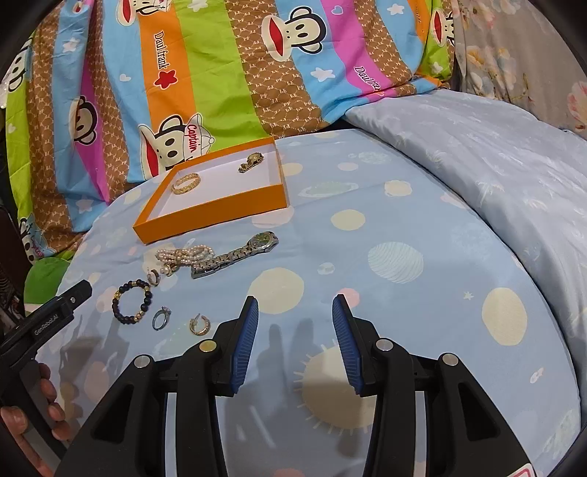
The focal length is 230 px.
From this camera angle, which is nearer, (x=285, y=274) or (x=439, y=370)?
(x=439, y=370)

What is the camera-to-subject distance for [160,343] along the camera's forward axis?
16.3 centimetres

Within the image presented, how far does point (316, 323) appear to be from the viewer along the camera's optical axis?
0.520ft

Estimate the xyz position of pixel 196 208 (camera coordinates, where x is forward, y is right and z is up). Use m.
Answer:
(0.247, -0.116, 0.046)

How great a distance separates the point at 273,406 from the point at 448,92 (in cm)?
99.8

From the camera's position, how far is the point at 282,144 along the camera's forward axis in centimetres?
43.3

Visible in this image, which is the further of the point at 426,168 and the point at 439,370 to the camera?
the point at 426,168

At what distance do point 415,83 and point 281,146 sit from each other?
1.808 feet

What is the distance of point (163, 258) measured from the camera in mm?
221

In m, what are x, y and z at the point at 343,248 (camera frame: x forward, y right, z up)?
(0.205, 0.044, -0.002)

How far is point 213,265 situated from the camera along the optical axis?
0.688ft

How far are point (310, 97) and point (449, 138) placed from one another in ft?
1.16

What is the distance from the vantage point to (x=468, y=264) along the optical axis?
0.531 ft

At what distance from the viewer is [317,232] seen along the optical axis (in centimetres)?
22.7

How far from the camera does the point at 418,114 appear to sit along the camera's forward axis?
14.82 inches

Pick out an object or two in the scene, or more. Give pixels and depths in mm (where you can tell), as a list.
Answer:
- gold earring (200,325): 172 mm
- pearl bracelet (183,254)
- pale blue duvet (495,154)
- small gold watch (251,161): 368 mm
- dark bead bracelet (131,301)
- gold bangle (186,182)

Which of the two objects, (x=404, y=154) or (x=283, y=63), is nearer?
(x=404, y=154)

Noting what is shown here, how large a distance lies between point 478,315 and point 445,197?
0.523ft
